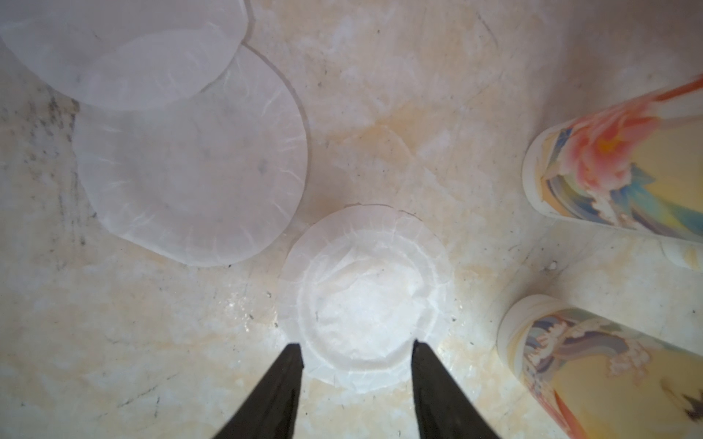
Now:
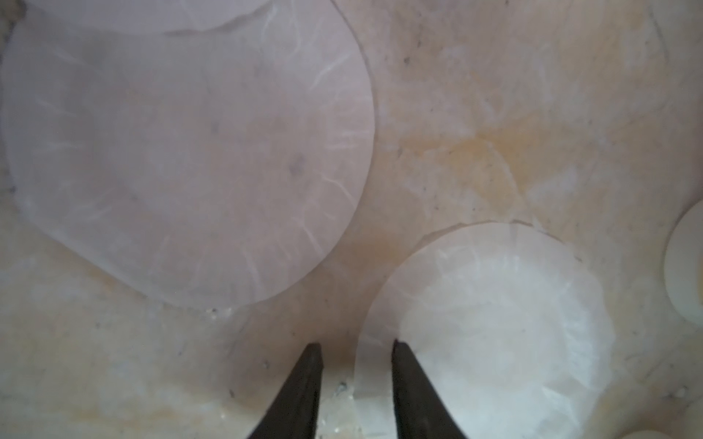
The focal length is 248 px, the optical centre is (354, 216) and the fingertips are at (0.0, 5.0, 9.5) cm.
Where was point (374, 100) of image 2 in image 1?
[302, 115]
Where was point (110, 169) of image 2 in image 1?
[149, 191]
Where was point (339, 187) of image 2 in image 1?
[291, 174]
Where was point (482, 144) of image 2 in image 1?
[380, 128]
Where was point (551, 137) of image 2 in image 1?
[427, 113]
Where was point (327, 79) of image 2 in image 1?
[270, 108]
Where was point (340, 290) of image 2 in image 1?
[305, 239]
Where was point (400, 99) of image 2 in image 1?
[320, 110]
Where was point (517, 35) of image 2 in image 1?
[390, 51]
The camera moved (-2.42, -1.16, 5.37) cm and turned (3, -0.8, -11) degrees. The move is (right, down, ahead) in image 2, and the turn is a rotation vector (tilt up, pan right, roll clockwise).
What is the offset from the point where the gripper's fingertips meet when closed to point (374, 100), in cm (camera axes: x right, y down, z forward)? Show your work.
Match in image 1: (302, 115)
Lens distortion: small
Without the rotation = (302, 115) rotated by (-3, 0.8, 11) degrees = (325, 122)
Disparity in x = 325 − 374 = -49 px
Pixels from centre = 325 − 354 = -29 px
Depth = (focal length × move right − pixels from centre × move ahead) ÷ disparity = (248 × (-2.42) − (-29) × 5.37) ÷ (-49) = (-600.16 − (-155.73)) ÷ (-49) = -444.43 ÷ (-49) = 9.1 cm
Right of the camera ≈ 0.7 cm
Down from the camera ≈ -4.0 cm
Offset = (right, down, depth) − fingertips = (0.7, -4.0, 9.1) − (0.0, 5.0, 9.5) = (0.7, -9.0, -0.4) cm
Would closing now pinch that exact spot? no
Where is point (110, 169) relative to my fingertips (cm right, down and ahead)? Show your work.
Match in image 1: (149, 191)
Lens distortion: small
Without the rotation = (149, 191) rotated by (-3, 0.8, 11) degrees = (163, 167)
Disparity in x = 163 − 110 = 53 px
Pixels from centre = 163 − 354 = -191 px
Depth = (focal length × move right − pixels from centre × move ahead) ÷ disparity = (248 × (-2.42) − (-191) × 5.37) ÷ 53 = (-600.16 − (-1025.67)) ÷ 53 = 425.51 ÷ 53 = 8.0 cm
Right of the camera = (x − centre x) × depth ÷ focal length = (110 − 354) × 8.0 ÷ 248 = -7.9 cm
Down from the camera = (y − centre y) × depth ÷ focal length = (169 − 216) × 8.0 ÷ 248 = -1.5 cm
Offset = (right, down, depth) − fingertips = (-7.9, -1.5, 8.0) − (0.0, 5.0, 9.5) = (-7.9, -6.5, -1.5) cm
Would closing now pinch that exact spot? no
